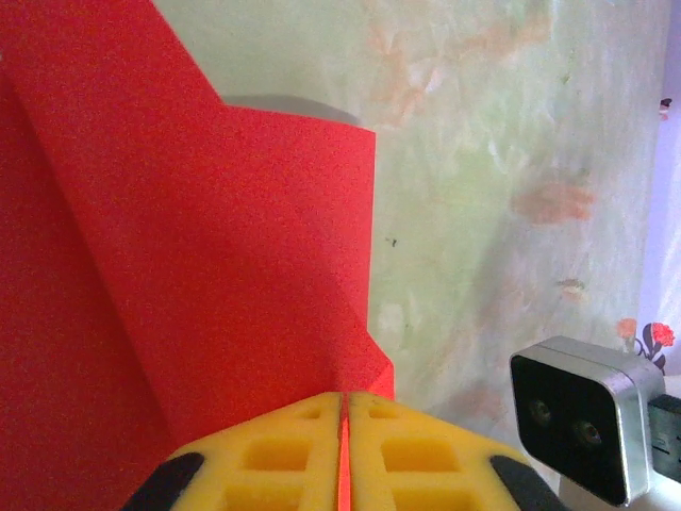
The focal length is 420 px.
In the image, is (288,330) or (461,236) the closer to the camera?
(288,330)

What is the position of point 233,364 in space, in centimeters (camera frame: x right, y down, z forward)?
(-2.0, 2.0, 7.7)

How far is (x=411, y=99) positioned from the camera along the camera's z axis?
4.88 inches

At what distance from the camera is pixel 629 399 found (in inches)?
4.76

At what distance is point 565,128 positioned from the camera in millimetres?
234

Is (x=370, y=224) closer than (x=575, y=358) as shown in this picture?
Yes

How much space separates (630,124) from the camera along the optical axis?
370 mm

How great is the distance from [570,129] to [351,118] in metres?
0.193

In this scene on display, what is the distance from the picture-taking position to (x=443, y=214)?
14.3 centimetres

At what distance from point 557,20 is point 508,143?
3.38 inches

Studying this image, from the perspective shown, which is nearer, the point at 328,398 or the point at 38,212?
the point at 38,212

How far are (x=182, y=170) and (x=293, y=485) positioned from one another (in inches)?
1.95

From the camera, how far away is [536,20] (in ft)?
0.622

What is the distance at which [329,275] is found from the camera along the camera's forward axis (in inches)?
3.49

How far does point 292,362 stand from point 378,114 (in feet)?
0.228

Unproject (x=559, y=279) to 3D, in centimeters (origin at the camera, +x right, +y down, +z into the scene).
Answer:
(13.2, 1.5, 25.2)

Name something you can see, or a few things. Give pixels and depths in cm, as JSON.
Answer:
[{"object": "red paper", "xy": [193, 267], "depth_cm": 6.9}]

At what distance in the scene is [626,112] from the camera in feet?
1.160
